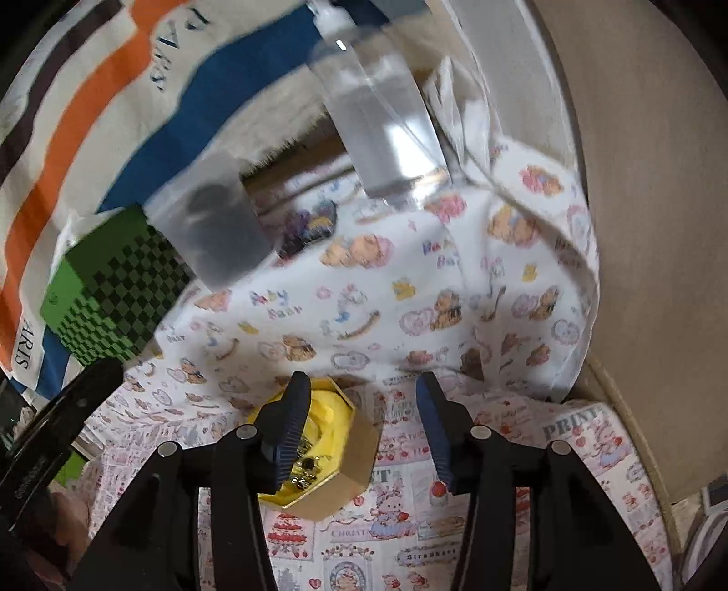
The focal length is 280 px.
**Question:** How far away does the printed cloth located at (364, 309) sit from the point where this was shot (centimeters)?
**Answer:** Around 20.7 cm

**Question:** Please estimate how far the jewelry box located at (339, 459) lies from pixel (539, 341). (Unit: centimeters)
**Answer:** Around 22.1 cm

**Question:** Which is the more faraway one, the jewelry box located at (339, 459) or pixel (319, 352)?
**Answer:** Pixel (319, 352)

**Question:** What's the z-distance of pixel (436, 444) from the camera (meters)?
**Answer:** Around 0.081 m

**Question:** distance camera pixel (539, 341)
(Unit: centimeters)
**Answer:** Around 24.4 cm

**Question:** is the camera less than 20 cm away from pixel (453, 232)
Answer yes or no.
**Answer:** Yes

